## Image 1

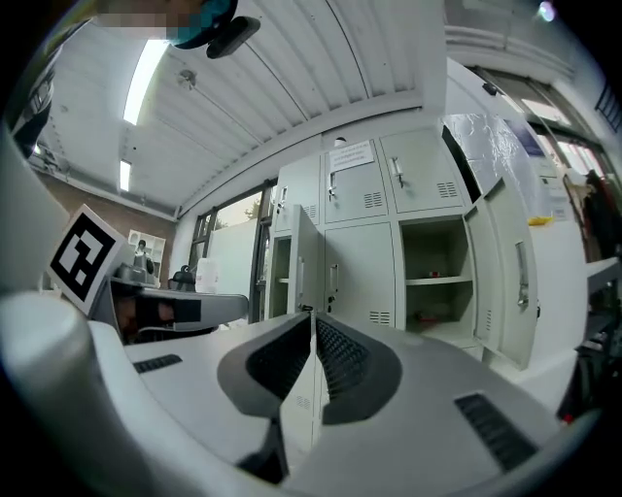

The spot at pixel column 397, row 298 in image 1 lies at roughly 0.4 meters from the camera.
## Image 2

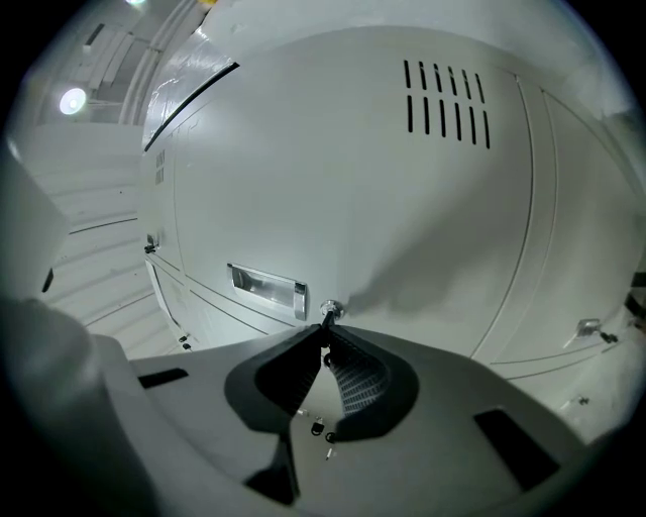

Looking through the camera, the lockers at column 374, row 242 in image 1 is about 0.5 meters away.
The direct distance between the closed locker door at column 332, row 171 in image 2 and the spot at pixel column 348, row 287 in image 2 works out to 0.1 meters.
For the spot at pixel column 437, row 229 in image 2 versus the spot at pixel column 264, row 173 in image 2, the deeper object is the spot at pixel column 264, row 173 in image 2.
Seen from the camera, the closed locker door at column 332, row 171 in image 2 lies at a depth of 0.1 meters.
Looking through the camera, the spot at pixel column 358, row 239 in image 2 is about 0.1 meters away.
